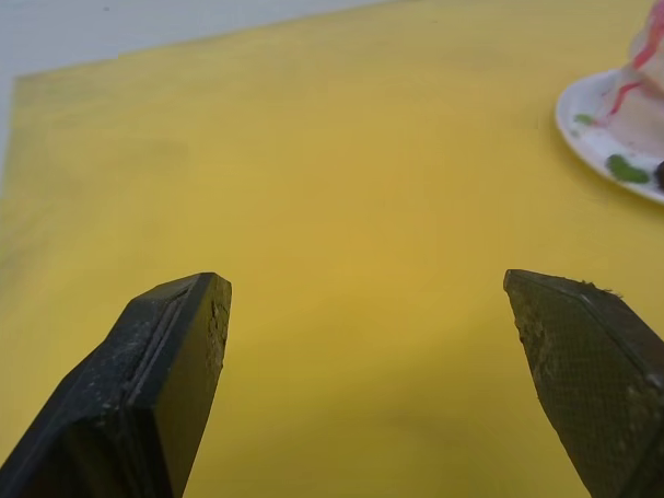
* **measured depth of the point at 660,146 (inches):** 7.3
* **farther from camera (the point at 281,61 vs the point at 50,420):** point at 281,61
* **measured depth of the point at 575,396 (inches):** 2.9
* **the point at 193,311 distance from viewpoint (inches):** 2.9
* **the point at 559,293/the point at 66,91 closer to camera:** point at 559,293
